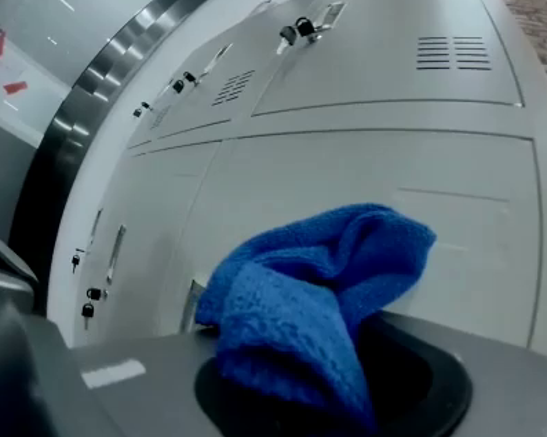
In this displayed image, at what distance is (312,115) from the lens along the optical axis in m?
0.174

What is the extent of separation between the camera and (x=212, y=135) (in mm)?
268

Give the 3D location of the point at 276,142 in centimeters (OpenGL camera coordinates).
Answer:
(0.0, 7.0, -18.9)

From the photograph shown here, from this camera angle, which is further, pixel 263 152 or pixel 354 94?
pixel 263 152

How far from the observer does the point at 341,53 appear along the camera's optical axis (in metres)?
0.187

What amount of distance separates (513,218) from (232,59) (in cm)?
49.2

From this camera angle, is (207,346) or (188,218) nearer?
(207,346)

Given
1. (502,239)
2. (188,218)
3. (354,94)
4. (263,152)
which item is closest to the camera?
(502,239)

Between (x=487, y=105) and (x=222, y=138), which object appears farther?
(x=222, y=138)

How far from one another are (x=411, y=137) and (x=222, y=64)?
1.437ft

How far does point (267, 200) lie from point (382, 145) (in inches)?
3.83

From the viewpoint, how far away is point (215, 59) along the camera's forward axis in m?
0.435

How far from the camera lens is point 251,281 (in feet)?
0.256

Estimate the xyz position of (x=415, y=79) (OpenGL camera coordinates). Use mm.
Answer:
(110, 117, -122)

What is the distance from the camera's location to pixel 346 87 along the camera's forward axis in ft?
0.534

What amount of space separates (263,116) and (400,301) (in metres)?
0.214

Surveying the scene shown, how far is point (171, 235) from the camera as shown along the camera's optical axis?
0.246m

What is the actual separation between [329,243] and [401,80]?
153 millimetres

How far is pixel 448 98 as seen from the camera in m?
0.101

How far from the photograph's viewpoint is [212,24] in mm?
746

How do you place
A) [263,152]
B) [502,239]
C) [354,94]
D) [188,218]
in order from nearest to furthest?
1. [502,239]
2. [354,94]
3. [263,152]
4. [188,218]

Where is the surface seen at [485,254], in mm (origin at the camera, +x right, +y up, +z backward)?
(104, -21, -69)

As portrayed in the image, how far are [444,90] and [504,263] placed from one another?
0.133 m
